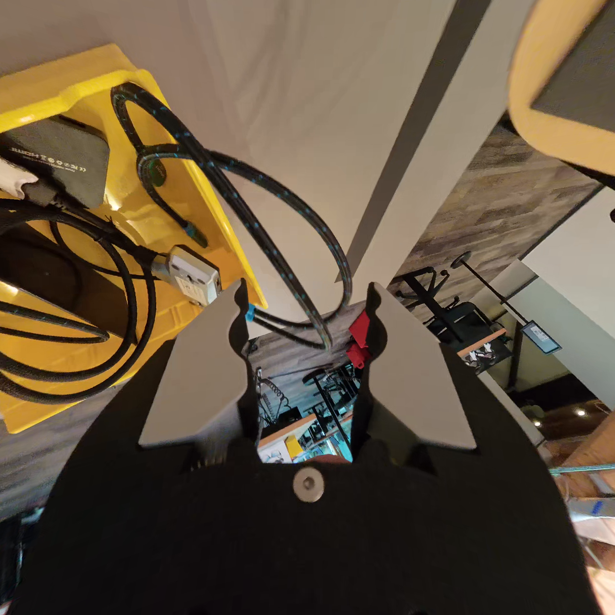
Judging by eye, the point at x=444, y=40 is 251 millimetres from the camera.
The point at x=77, y=384 is at a depth of 267 millimetres.
Seen from the camera, the point at x=541, y=9 lies at a depth of 107 millimetres.
Measured from the camera, the farther of the point at x=580, y=453 and the point at x=576, y=503 is the point at x=580, y=453.
Given the point at x=467, y=299 and the point at x=434, y=20, the farther one from the lens is the point at x=467, y=299.
The vector from the point at x=77, y=384 to the point at x=576, y=503 has a length of 4610 millimetres.
Taking depth into account, the point at x=467, y=299 and the point at x=444, y=40 are 5202 millimetres apart.
